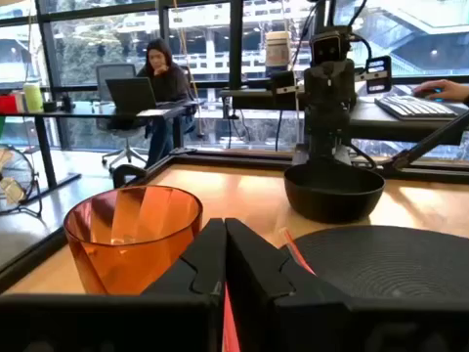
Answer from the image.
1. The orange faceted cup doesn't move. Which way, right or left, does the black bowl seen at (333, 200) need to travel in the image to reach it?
Left
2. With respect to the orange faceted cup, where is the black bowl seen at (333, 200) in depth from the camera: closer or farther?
Farther
